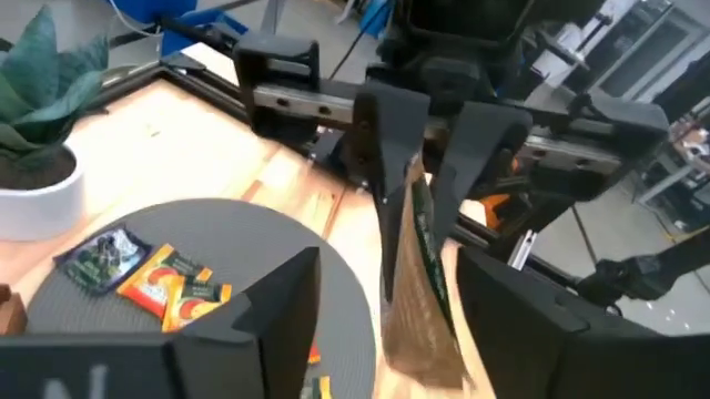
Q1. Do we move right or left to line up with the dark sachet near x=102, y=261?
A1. left

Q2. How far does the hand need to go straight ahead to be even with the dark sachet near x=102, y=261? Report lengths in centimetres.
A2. 24.3

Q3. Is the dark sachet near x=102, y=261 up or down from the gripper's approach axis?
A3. down

